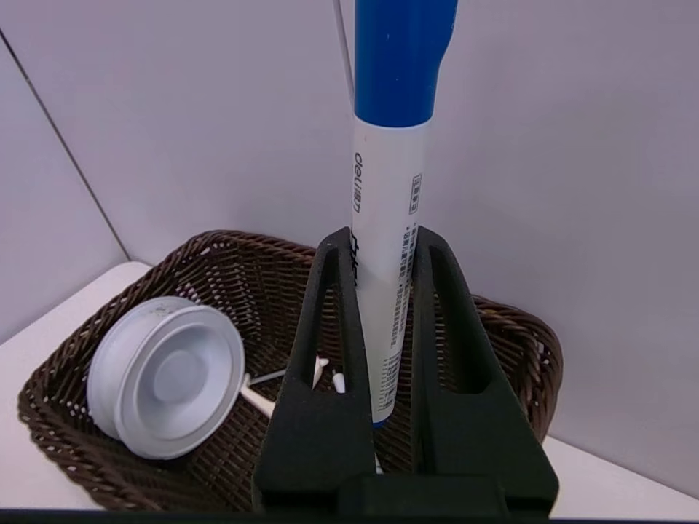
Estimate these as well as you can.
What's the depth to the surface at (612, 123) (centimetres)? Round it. 21
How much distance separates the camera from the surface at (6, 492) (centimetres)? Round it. 37
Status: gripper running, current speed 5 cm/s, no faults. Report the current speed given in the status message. 5 cm/s
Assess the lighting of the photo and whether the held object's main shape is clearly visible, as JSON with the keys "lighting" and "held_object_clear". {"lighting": "soft and even", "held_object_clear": true}
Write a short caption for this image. Gripper holding a marker over a basket
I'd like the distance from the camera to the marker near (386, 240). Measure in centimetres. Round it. 13
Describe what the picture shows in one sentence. A black two-fingered gripper holds a white and blue marker upright above a dark brown woven basket containing round white objects and some thin white pieces, with plain pale walls behind.
